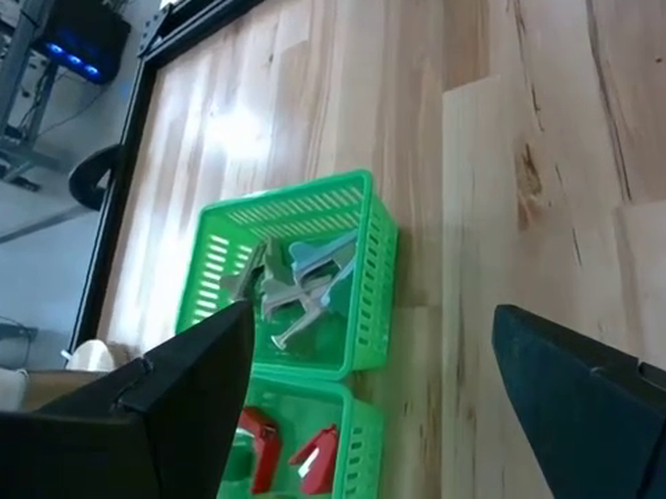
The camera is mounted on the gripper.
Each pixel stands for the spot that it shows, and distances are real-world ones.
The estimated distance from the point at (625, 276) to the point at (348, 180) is 5.7 in.
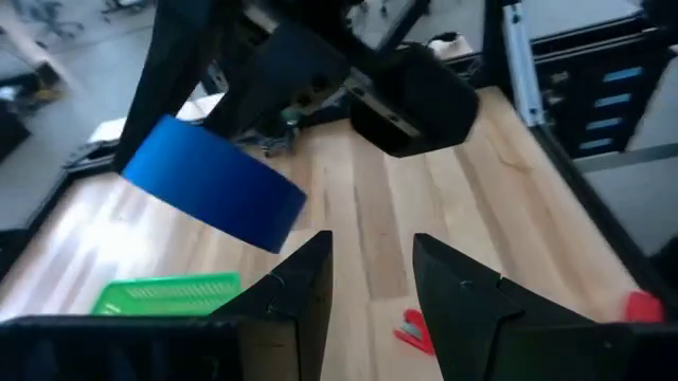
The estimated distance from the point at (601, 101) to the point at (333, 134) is 18.7 in.
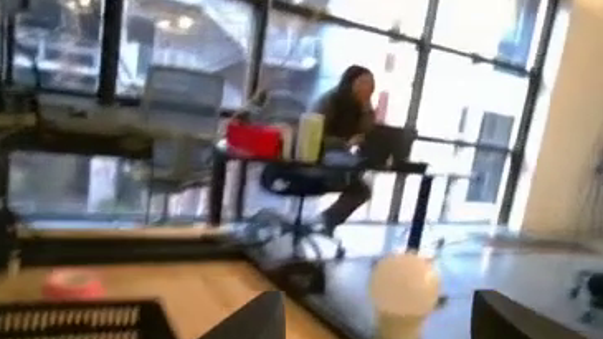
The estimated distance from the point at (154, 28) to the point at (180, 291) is 128.6 in.
